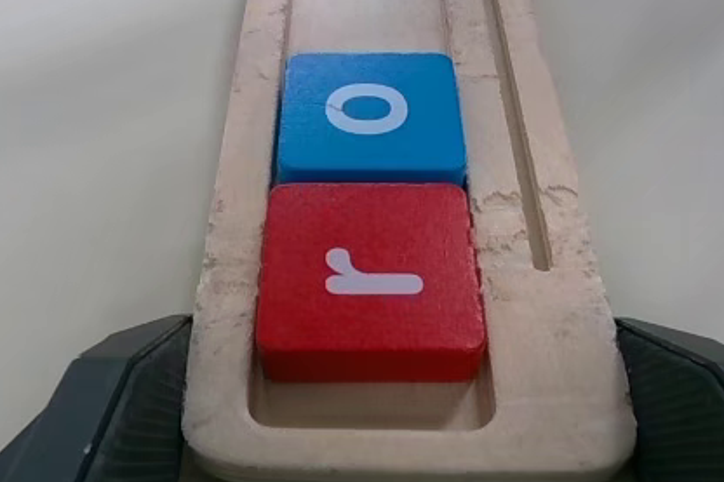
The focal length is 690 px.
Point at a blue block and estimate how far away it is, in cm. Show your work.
Position in the image: (373, 117)
Opposite edges: (281, 116), (460, 118)
Size in the image = √((460 - 281)² + (118 - 116)²) = 179 px
Actual size ≈ 3.2 cm
Distance from the camera = focal length · actual size / size in the image = 690 · 3.2 / 179 = 12.3 cm
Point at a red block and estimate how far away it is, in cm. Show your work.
Position in the image: (368, 287)
Opposite edges: (260, 282), (477, 282)
Size in the image = 477 - 260 = 217 px
Actual size ≈ 3.2 cm
Distance from the camera = focal length · actual size / size in the image = 690 · 3.2 / 217 = 10.2 cm
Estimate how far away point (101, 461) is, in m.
0.07
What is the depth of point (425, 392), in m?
0.10
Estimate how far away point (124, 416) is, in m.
0.07
